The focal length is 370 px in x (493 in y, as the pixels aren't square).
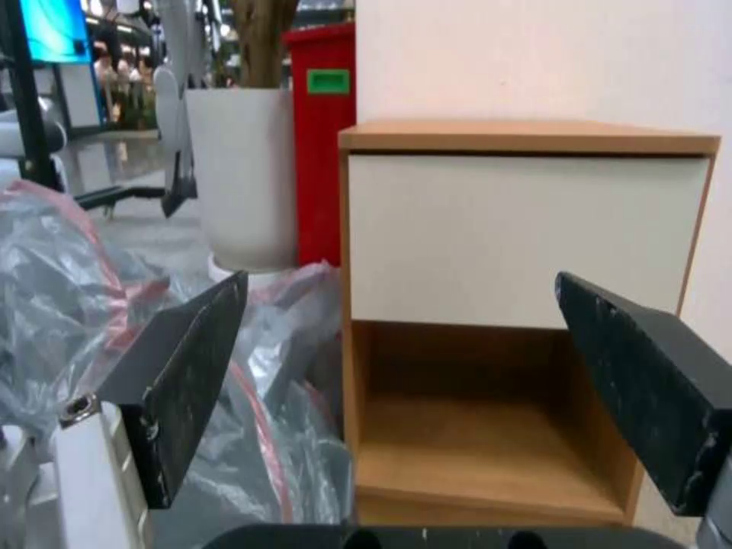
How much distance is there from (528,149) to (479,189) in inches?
2.20

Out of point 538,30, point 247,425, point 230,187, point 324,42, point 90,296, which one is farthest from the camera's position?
point 230,187

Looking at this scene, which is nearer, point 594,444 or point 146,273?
point 594,444

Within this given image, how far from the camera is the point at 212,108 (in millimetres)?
988

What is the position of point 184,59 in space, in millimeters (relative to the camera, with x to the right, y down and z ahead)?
(-732, -655, 1502)

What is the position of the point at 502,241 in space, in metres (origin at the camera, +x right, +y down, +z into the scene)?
(0.152, -0.028, 0.411)

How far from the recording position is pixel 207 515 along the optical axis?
0.352 m

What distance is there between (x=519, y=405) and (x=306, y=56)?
0.717 meters

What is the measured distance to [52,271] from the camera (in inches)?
21.22

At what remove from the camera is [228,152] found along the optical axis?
1008mm

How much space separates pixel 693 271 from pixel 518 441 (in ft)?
1.539

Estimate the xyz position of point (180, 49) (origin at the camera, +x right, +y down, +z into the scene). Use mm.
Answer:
(-739, -674, 1484)

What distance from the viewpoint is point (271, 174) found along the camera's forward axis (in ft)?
3.379

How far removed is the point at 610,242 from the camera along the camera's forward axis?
399mm

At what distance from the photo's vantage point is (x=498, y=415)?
66.0 centimetres

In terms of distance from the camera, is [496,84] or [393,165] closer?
[393,165]

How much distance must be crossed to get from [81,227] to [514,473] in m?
0.719

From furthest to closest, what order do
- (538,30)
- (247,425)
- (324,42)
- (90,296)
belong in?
(324,42) > (538,30) > (90,296) > (247,425)

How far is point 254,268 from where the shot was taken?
1114 mm

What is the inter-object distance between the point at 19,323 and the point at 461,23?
77.7 centimetres

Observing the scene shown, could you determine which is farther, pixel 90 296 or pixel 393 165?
pixel 90 296

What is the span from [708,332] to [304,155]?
36.37 inches

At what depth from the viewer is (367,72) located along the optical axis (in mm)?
724
